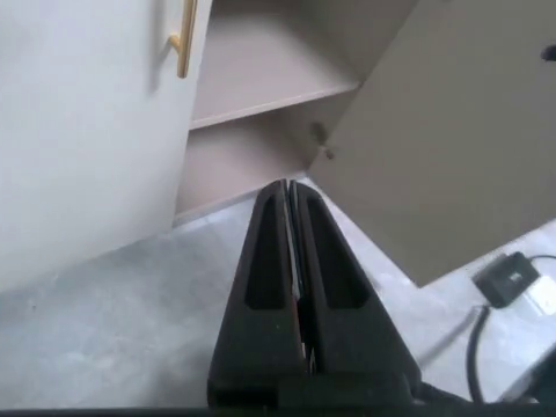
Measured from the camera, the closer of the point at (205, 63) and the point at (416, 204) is the point at (205, 63).
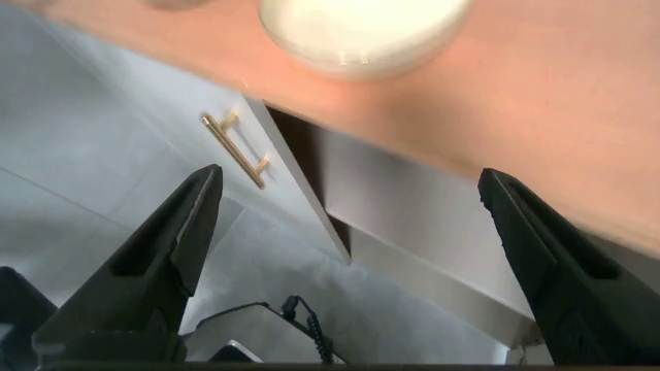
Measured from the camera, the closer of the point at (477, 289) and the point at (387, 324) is the point at (477, 289).
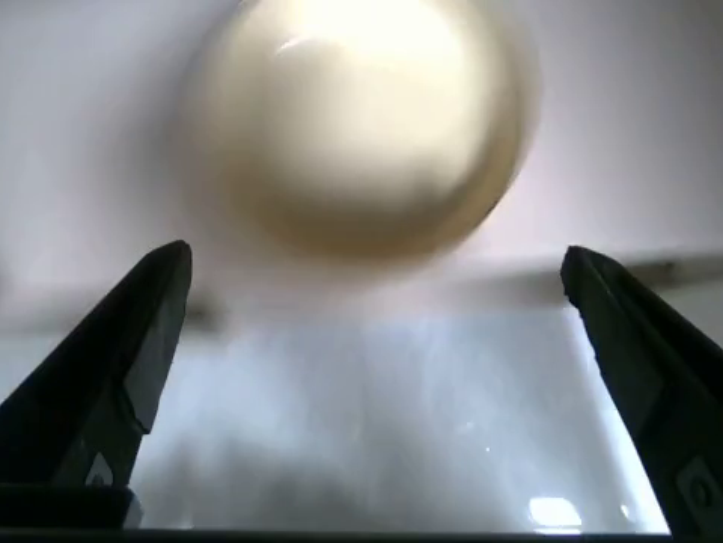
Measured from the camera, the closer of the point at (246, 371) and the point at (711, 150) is the point at (711, 150).
